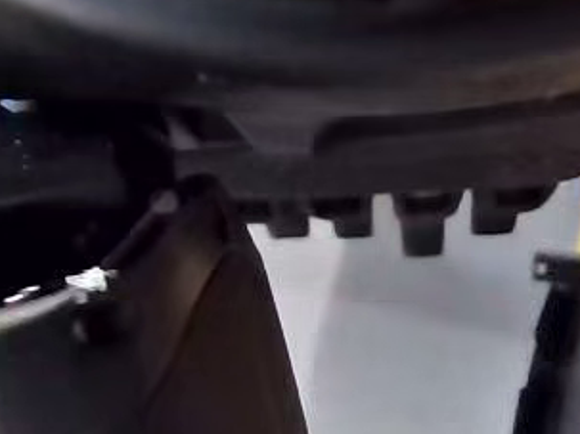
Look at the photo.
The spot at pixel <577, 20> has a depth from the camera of six centimetres.
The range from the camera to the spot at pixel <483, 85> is six centimetres.
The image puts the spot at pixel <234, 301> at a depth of seven centimetres.
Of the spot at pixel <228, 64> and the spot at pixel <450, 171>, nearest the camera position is the spot at pixel <228, 64>.
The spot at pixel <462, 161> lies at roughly eight centimetres from the camera.
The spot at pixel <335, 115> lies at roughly seven centimetres from the camera.
